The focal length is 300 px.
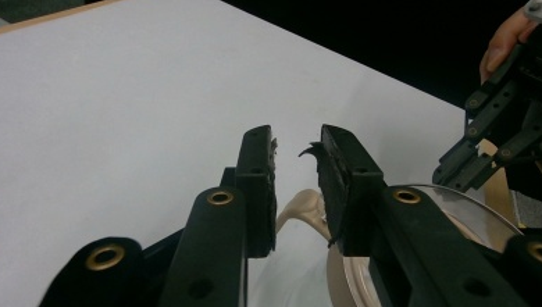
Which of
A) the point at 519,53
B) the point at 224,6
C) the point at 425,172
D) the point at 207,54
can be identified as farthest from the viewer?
the point at 224,6

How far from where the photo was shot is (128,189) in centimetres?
21.6

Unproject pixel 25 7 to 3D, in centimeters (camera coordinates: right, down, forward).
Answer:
(-106.5, -63.5, 131.1)

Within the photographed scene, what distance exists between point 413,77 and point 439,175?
1.391 ft

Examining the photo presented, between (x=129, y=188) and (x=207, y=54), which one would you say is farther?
(x=207, y=54)

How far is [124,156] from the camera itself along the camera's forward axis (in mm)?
234

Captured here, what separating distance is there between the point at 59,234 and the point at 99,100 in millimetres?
130

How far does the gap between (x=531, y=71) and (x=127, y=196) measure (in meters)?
0.29

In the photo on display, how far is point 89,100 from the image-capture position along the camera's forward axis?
0.869 feet

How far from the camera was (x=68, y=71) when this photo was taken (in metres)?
0.28

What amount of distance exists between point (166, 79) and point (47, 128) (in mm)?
116

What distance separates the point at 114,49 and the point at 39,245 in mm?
226

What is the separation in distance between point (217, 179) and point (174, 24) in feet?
0.84

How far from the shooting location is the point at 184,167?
0.24 metres

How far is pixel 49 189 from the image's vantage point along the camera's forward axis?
201mm

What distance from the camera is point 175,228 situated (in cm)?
20.5

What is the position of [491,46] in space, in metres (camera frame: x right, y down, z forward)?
(0.160, -0.078, 0.215)

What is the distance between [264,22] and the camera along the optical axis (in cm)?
45.8

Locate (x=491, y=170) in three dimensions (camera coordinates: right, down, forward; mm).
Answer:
(152, 12, 205)

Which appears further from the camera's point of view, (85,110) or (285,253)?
(85,110)

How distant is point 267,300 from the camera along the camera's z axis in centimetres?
18.9

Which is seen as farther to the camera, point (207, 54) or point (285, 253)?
point (207, 54)

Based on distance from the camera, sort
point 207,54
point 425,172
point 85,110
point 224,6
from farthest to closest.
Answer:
point 224,6, point 207,54, point 425,172, point 85,110
